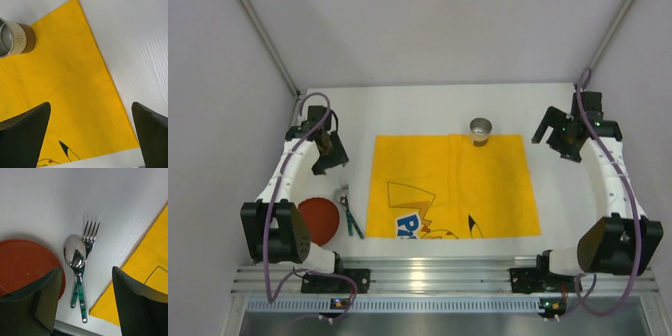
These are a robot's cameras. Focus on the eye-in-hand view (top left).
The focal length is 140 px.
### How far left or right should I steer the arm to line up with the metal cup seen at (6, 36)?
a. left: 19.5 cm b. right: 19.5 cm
a

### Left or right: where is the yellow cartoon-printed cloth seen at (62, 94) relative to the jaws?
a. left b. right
a

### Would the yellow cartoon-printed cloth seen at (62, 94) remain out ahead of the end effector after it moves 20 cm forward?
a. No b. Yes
a

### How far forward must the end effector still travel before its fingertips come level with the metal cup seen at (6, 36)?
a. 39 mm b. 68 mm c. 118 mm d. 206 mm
d

